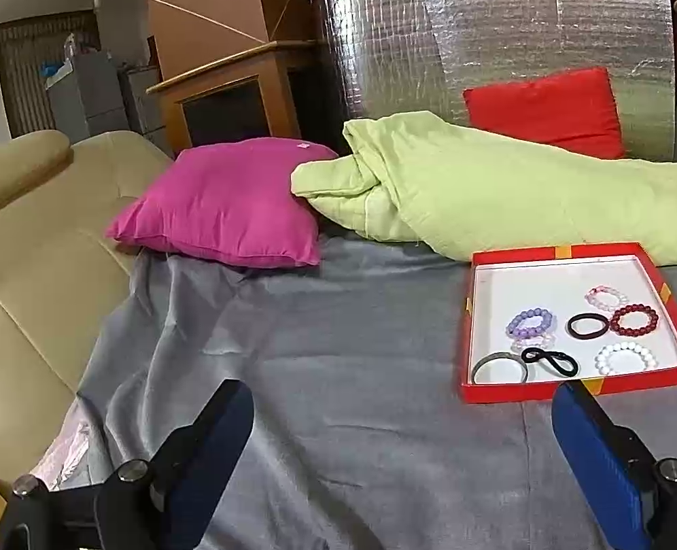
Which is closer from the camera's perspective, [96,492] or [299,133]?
[96,492]

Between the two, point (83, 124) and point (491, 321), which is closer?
point (491, 321)

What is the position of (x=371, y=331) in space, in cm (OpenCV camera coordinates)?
(4.4, 7.7, 56.5)

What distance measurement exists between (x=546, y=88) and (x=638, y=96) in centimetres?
27.9

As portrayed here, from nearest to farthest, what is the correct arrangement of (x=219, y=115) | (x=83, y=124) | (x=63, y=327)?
(x=63, y=327) → (x=219, y=115) → (x=83, y=124)

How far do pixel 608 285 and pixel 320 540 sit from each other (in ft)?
1.56

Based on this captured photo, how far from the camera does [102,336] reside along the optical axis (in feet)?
2.03

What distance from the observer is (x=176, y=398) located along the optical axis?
20.84 inches

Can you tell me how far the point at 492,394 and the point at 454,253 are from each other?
282 millimetres

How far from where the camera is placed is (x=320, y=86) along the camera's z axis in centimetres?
116.1

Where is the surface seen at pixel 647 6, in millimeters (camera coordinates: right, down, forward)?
(774, -716, 691)

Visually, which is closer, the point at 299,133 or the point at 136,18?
the point at 299,133

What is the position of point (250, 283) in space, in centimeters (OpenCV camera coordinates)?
(-16.7, 1.5, 77.6)

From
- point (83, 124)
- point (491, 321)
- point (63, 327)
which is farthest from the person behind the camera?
point (83, 124)

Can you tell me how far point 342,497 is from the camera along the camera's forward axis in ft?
1.14

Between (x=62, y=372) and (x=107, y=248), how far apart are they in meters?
0.27

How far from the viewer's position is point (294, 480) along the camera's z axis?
14.23 inches

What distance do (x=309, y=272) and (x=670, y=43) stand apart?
3.609 feet

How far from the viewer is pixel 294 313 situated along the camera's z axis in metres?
0.66

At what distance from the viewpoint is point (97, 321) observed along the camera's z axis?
635 mm

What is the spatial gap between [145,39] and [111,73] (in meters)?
0.73

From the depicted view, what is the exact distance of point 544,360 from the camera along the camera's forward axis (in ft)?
1.37

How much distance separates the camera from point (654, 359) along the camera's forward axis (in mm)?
352
